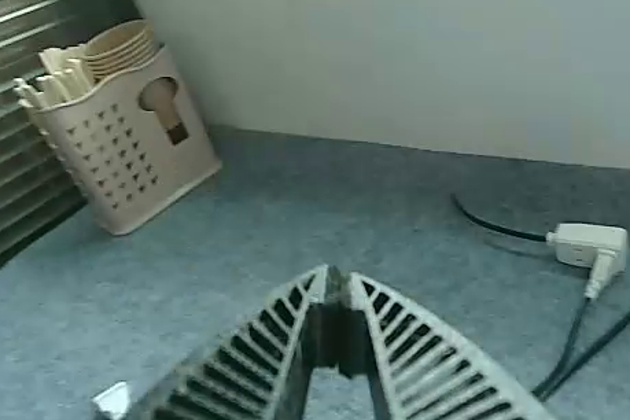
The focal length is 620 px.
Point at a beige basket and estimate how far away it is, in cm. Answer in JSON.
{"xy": [120, 125], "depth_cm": 63.1}
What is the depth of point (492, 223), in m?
0.513
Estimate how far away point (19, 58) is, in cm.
70.1
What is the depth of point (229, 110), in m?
0.818
